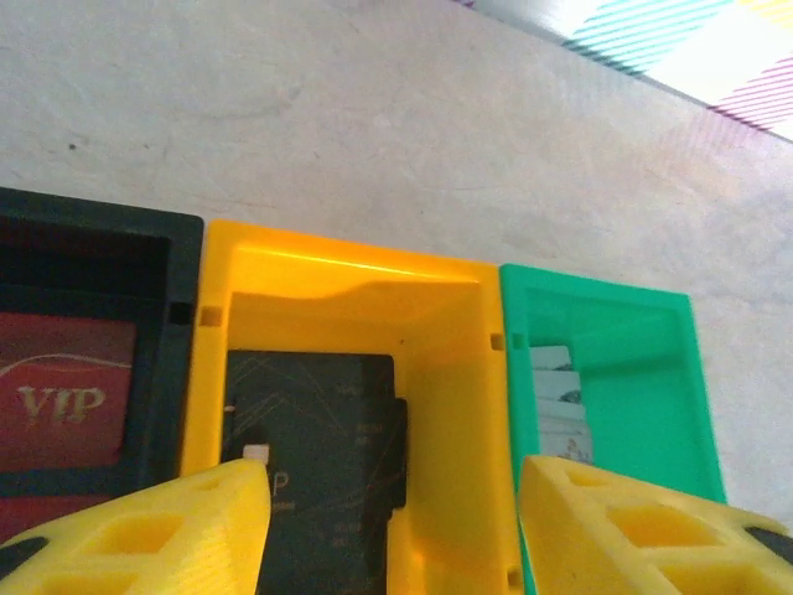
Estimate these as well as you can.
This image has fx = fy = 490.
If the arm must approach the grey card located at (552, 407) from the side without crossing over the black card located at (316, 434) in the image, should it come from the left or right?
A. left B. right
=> B. right
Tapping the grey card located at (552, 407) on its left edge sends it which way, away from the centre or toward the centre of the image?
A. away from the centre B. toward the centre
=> A. away from the centre
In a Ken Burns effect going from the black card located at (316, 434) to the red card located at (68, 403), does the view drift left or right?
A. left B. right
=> A. left
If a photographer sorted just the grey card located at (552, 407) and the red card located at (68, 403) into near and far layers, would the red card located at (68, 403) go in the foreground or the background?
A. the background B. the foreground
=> B. the foreground
